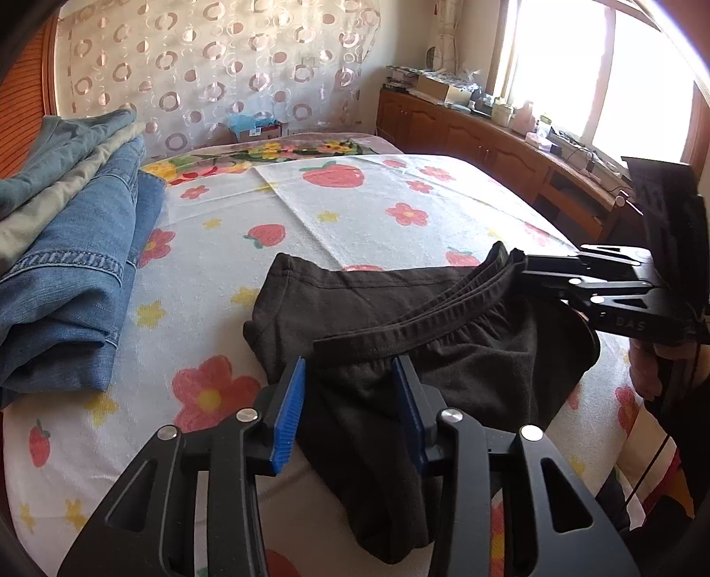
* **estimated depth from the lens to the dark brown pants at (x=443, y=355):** 13.6cm
